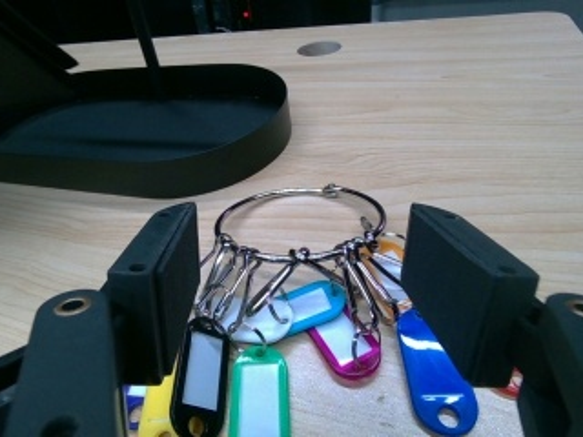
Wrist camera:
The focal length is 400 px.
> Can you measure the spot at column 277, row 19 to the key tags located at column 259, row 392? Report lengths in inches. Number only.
76.7
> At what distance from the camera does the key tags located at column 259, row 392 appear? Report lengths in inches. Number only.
5.8
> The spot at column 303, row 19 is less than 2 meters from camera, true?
yes
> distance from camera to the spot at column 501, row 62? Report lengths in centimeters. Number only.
35.9
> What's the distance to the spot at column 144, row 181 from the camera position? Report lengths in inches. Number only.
9.9
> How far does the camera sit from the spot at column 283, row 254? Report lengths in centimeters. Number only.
20.9
